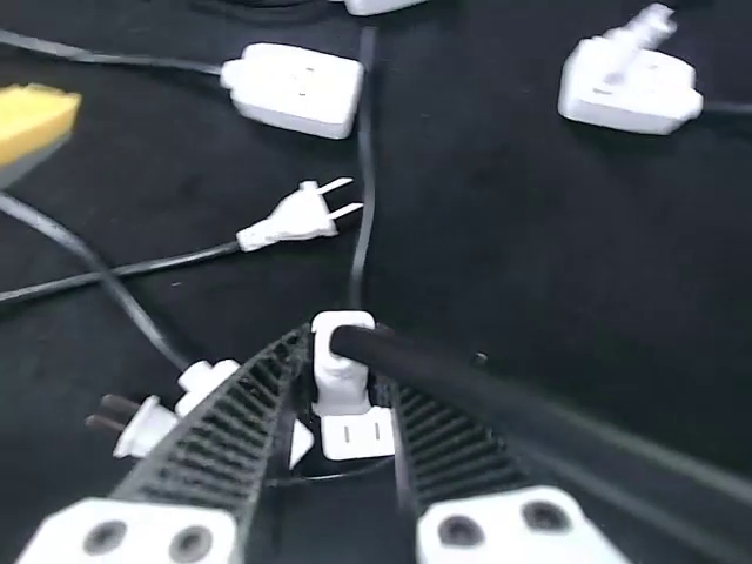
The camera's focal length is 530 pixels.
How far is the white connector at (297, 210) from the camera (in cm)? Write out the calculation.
Physical size ≈ 2.0 cm
Opposite edges: (294, 193), (302, 239)
Apparent size = sqrt((302 - 294)^2 + (239 - 193)^2) = 47 px
Depth = focal length * physical size / apparent size = 530 * 2.0 / 47 = 22.6 cm
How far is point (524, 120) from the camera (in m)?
0.247
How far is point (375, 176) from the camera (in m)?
0.241
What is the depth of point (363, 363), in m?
0.115
